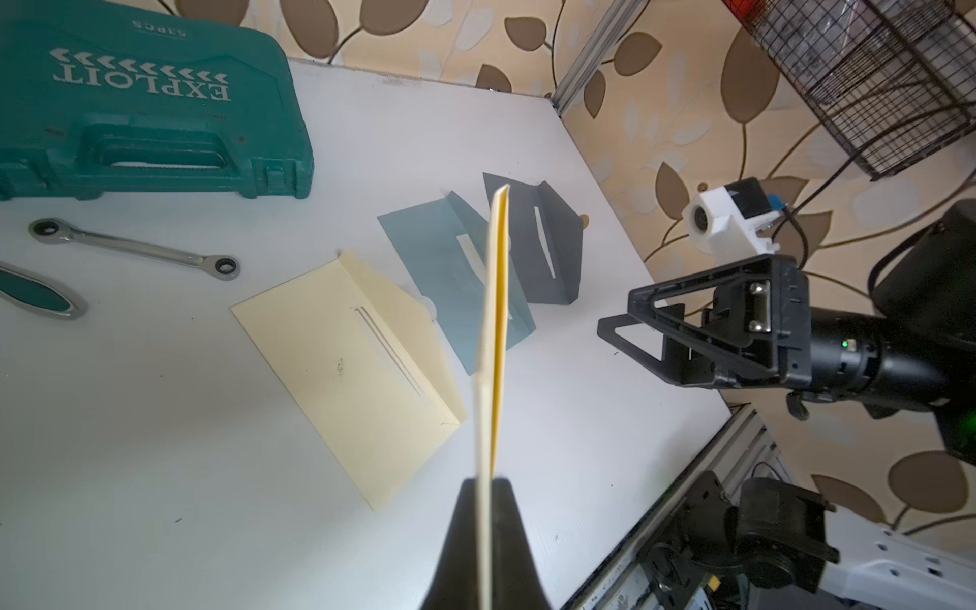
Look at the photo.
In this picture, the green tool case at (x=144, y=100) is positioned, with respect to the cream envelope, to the left.
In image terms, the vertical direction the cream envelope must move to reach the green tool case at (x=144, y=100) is up.
